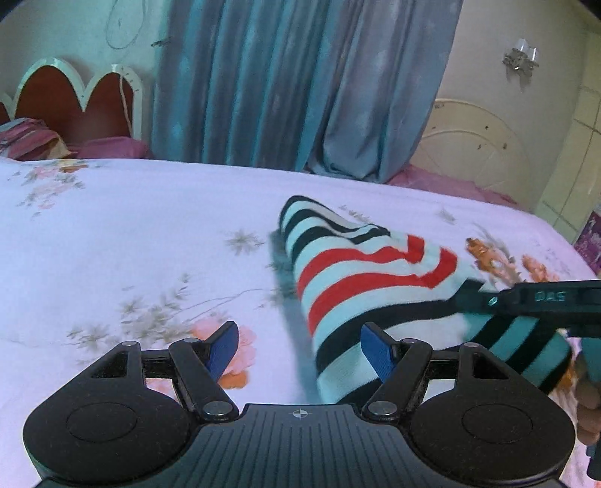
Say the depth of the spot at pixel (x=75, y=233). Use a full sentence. The estimated depth of the spot at pixel (x=75, y=233) from the camera is 28 cm.
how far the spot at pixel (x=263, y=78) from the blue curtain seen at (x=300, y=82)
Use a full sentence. From the spot at pixel (x=263, y=78) to the blue curtain seen at (x=300, y=82) it is 20 cm.
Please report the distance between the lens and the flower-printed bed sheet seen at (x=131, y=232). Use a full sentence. The flower-printed bed sheet seen at (x=131, y=232) is at a depth of 31 cm.
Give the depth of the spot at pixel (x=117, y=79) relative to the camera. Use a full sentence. The distance between the lens and the spot at pixel (x=117, y=79) is 102 cm.
